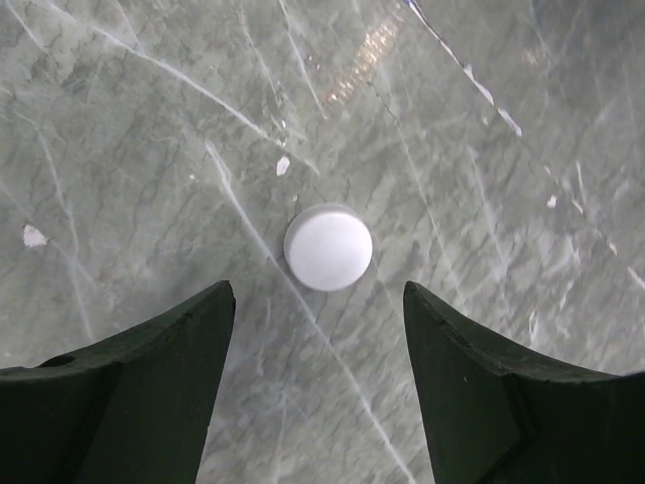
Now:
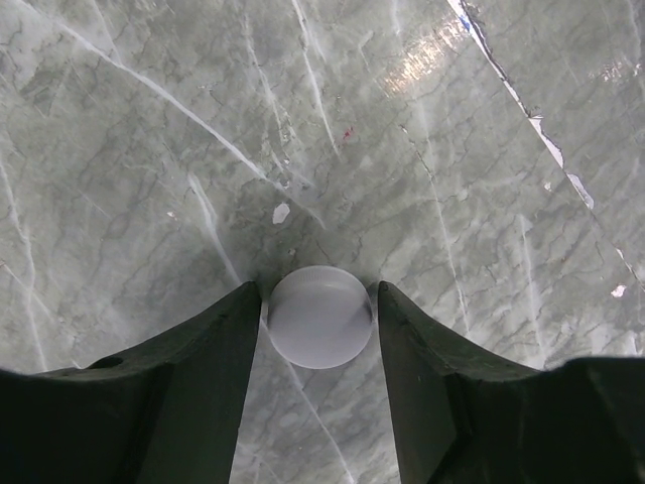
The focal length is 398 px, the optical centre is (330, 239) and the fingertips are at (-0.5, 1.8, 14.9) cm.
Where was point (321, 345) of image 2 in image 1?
[330, 271]
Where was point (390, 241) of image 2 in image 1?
[372, 180]
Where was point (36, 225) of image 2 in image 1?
[78, 200]
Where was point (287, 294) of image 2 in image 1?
[297, 231]
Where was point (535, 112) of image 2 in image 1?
[467, 63]
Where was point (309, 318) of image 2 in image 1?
[317, 248]
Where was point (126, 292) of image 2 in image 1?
[158, 252]
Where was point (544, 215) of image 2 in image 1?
[486, 144]
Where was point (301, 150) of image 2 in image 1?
[294, 111]
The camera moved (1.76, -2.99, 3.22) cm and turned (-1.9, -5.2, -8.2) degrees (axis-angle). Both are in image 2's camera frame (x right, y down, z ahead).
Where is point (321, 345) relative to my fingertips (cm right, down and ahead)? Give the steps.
Same point in image 1: (330, 271)
Lens distortion: small
With the camera's turn undone = (330, 271) rotated by (1.9, 5.2, 8.2) degrees = (362, 260)
Parallax in y = 260 − 345 = -85 px
Pixels from centre = 260 − 239 = 21 px
Depth = (focal length × move down − pixels from centre × move ahead) ÷ parallax = (398 × (-2.99) − 21 × 3.22) ÷ (-85) = (-1190.02 − 67.62) ÷ (-85) = -1257.64 ÷ (-85) = 14.8 cm
Right of the camera = (x − centre x) × depth ÷ focal length = (321 − 330) × 14.8 ÷ 398 = -0.3 cm
Down from the camera = (y − centre y) × depth ÷ focal length = (345 − 239) × 14.8 ÷ 398 = 3.9 cm
Offset = (right, down, depth) − fingertips = (-0.3, 3.9, 14.8) − (-0.5, 1.8, 14.9) = (0.2, 2.1, -0.1) cm
Would closing now pinch that exact spot? maybe
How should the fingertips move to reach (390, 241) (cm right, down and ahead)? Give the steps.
Same point in image 1: (372, 180)
Lens distortion: small
With the camera's turn undone = (372, 180) rotated by (1.9, 5.2, 8.2) degrees = (418, 175)
Parallax in y = 175 − 241 = -66 px
Pixels from centre = 175 − 239 = -64 px
Depth = (focal length × move down − pixels from centre × move ahead) ÷ parallax = (398 × (-2.99) − (-64) × 3.22) ÷ (-66) = (-1190.02 − (-206.08)) ÷ (-66) = -983.94 ÷ (-66) = 14.9 cm
Right of the camera = (x − centre x) × depth ÷ focal length = (390 − 330) × 14.9 ÷ 398 = 2.2 cm
Down from the camera = (y − centre y) × depth ÷ focal length = (241 − 239) × 14.9 ÷ 398 = 0.1 cm
Offset = (right, down, depth) − fingertips = (2.2, 0.1, 14.9) − (-0.5, 1.8, 14.9) = (2.7, -1.7, 0.0) cm
Would closing now pinch that exact spot? maybe
